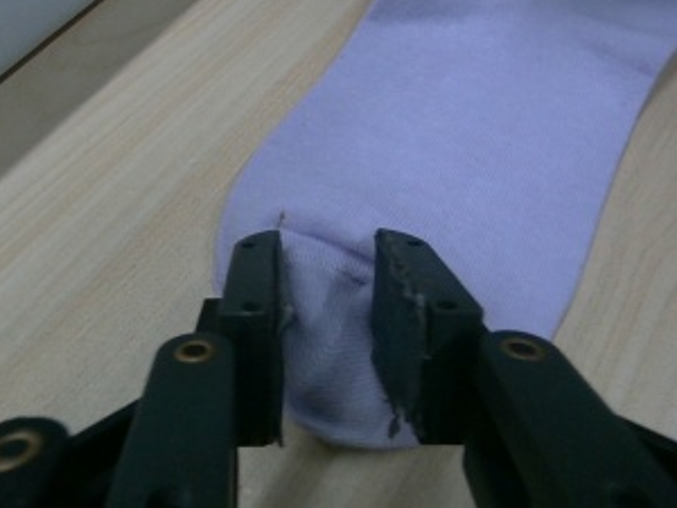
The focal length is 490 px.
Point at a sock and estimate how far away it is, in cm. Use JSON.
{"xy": [450, 141], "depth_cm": 12.2}
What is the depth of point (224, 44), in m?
0.16
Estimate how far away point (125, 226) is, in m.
0.13
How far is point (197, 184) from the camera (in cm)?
13.7
